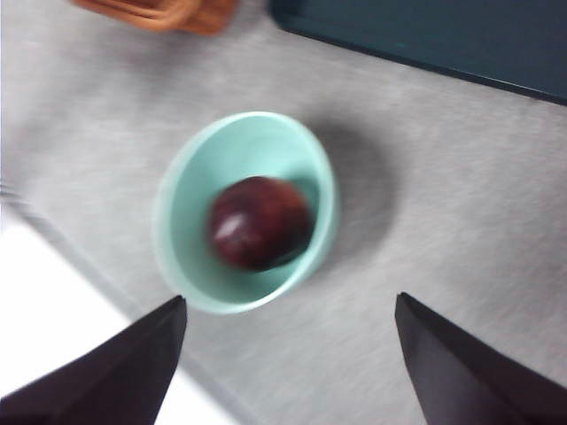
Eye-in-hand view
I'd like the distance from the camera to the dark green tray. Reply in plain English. Its depth is about 9.3 inches.
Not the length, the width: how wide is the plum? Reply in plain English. Around 2.6 inches across.
